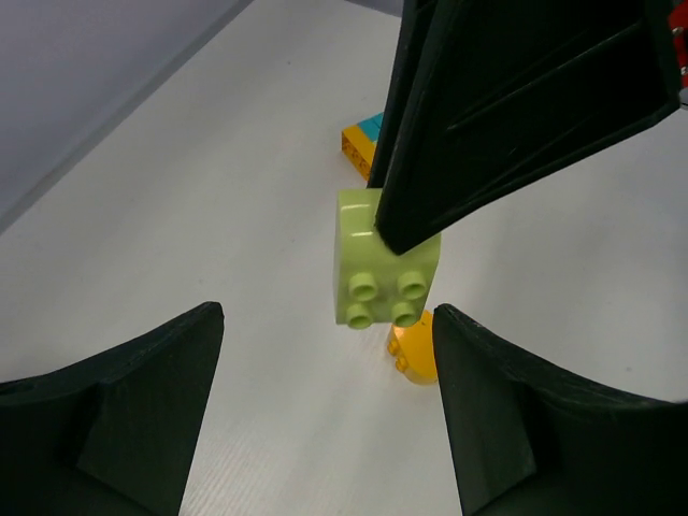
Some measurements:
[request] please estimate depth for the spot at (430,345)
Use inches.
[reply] 13.6
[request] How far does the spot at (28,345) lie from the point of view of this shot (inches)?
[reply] 14.8
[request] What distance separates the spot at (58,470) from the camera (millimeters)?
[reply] 65
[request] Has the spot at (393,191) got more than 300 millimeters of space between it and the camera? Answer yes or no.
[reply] no
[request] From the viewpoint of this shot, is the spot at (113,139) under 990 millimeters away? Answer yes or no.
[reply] yes
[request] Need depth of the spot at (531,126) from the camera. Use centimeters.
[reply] 10.9
